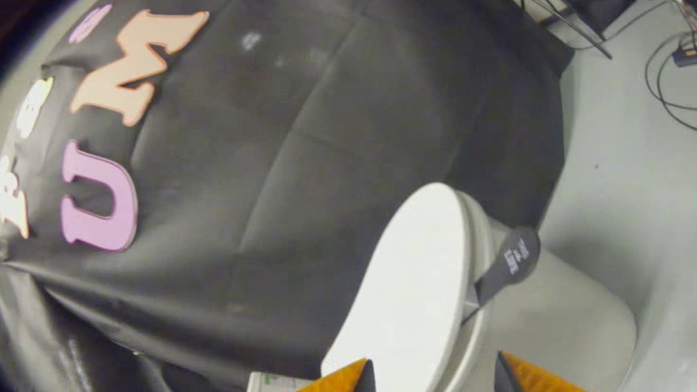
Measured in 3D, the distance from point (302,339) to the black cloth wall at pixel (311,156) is 21 inches.
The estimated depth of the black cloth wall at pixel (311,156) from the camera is 26 inches.
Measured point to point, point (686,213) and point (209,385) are 43 inches apart.
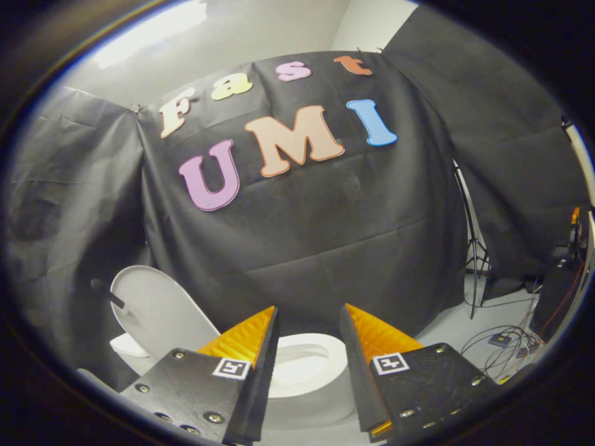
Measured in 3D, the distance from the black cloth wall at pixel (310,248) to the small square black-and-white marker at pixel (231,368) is 28 inches.
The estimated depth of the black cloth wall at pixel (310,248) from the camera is 30 inches.
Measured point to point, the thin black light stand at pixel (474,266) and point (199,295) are 58 inches apart.
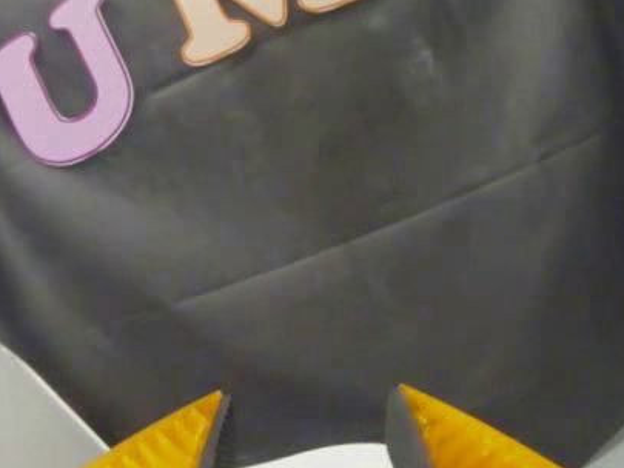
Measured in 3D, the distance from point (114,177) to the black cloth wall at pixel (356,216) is 16 inches.
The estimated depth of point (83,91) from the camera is 30 inches.
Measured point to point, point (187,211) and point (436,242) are 16 inches apart.
